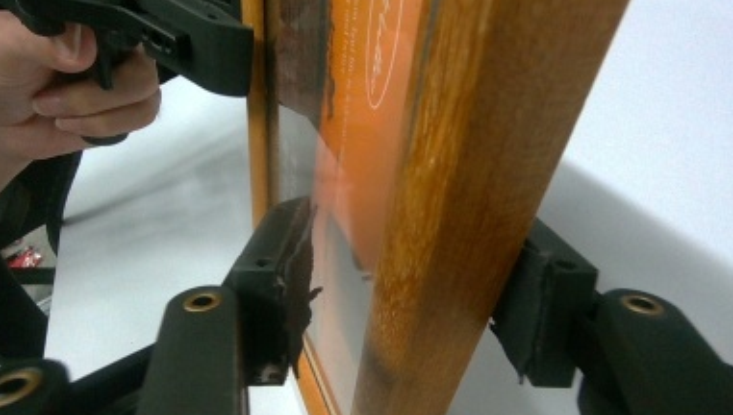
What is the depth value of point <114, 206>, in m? around 0.315 meters
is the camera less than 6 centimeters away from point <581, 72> yes
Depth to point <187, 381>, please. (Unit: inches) around 1.9 inches
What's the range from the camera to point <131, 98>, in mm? around 188 millimeters
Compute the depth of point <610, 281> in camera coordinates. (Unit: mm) around 160 millimeters
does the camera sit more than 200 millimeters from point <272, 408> no
